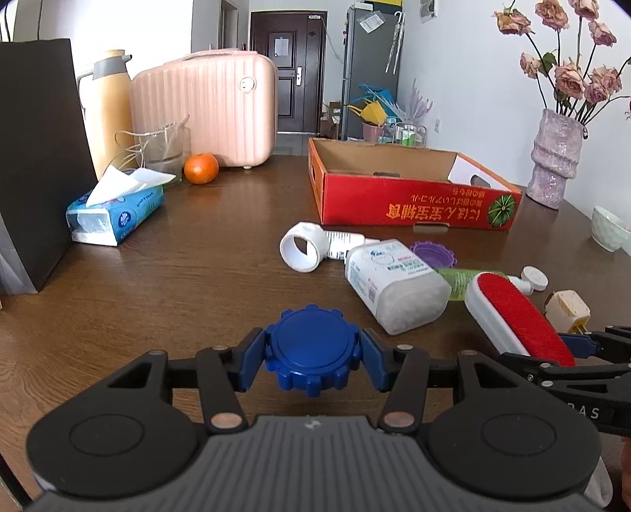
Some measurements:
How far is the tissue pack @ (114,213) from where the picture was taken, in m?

0.311 metres.

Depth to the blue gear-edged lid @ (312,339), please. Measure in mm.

142 millimetres.

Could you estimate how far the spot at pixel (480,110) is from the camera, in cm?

117.9 centimetres.

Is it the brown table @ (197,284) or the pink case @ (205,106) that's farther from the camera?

The pink case.

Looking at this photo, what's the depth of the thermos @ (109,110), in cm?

46.3 centimetres.

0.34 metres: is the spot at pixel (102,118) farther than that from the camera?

Yes.

